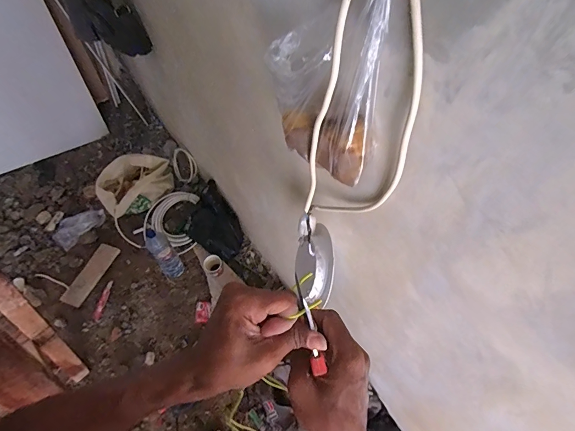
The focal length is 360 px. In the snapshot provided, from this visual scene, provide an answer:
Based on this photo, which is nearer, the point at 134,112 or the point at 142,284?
the point at 142,284

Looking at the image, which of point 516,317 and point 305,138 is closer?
point 516,317

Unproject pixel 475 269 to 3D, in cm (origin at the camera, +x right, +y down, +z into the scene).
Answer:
(23.5, 6.8, 44.6)

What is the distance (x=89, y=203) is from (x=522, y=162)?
6.191 feet

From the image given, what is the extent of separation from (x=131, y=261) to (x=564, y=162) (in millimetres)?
1606

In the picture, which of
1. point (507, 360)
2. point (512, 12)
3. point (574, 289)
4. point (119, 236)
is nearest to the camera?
point (512, 12)

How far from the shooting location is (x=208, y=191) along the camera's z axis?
159.7cm

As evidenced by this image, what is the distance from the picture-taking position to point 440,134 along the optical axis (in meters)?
0.383

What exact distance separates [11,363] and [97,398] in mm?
150

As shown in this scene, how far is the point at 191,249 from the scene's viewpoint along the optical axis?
1.620 m

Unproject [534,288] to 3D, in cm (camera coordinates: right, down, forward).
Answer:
(26.4, 7.9, 38.1)

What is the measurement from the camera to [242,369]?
289 millimetres

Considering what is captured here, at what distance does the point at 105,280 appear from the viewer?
154.5 cm

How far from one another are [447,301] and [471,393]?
20.2 centimetres

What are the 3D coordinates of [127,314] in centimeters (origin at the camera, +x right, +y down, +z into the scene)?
(-67.1, 41.3, 148.8)

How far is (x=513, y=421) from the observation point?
0.545 m

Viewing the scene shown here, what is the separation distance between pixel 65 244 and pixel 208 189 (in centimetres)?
70.8

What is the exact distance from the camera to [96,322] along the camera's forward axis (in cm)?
146.7

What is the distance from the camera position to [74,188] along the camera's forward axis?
5.822ft

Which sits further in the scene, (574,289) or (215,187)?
(215,187)

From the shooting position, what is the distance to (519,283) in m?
0.395

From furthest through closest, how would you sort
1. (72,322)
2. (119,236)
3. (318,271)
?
(119,236)
(72,322)
(318,271)

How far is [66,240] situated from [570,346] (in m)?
1.816
